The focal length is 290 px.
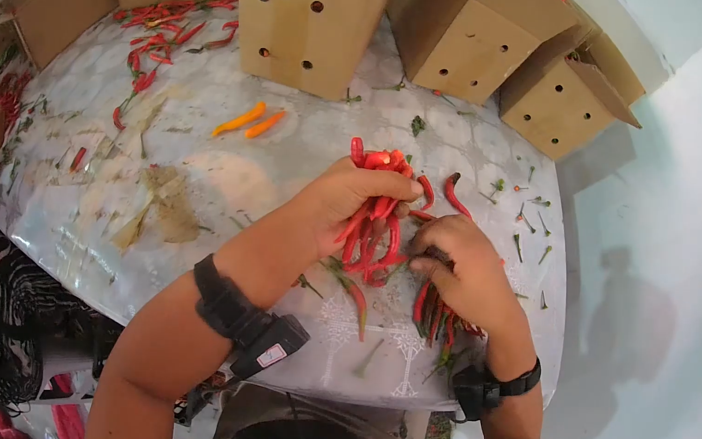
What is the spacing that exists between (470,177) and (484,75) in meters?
0.174

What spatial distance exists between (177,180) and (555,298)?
536 millimetres

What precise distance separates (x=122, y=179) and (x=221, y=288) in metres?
0.207

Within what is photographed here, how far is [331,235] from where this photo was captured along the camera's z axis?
227 millimetres

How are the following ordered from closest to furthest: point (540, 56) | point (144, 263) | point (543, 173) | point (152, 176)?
point (144, 263)
point (152, 176)
point (540, 56)
point (543, 173)

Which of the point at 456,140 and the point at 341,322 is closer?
the point at 341,322

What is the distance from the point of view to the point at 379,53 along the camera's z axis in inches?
16.43

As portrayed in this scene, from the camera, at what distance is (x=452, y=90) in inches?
16.22

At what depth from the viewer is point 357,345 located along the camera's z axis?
10.28 inches

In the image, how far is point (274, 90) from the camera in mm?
340

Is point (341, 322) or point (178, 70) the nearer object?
point (341, 322)

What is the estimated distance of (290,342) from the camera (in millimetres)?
207

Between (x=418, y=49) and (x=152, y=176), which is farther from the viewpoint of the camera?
(x=418, y=49)

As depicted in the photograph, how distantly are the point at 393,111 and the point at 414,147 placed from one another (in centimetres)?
6.2

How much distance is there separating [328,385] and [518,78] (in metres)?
0.500

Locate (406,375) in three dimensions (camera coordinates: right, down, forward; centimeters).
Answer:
(5.8, 16.4, 26.3)

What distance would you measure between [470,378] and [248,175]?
317 millimetres

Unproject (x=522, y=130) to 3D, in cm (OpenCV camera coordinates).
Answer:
(31.7, -16.6, 43.9)

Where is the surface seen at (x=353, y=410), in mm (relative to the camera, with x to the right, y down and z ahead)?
(3, 289, 359)

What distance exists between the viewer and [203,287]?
184 mm

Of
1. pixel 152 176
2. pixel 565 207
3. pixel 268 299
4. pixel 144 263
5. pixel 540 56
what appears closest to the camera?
pixel 268 299

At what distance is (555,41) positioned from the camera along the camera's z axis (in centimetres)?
26.9

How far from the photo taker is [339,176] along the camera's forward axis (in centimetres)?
21.0
